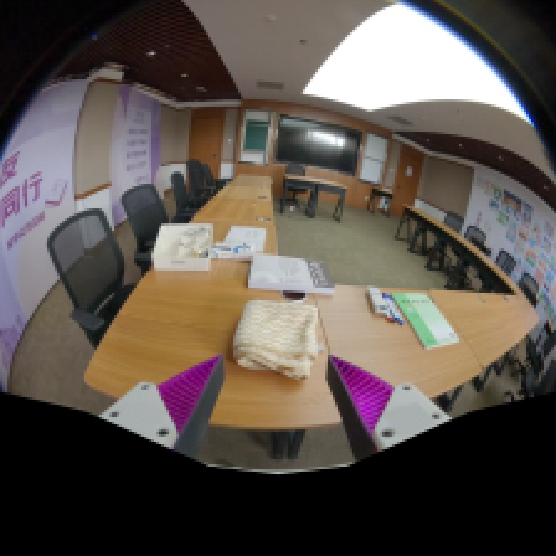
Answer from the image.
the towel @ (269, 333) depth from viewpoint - 46 cm
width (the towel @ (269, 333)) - 17 cm
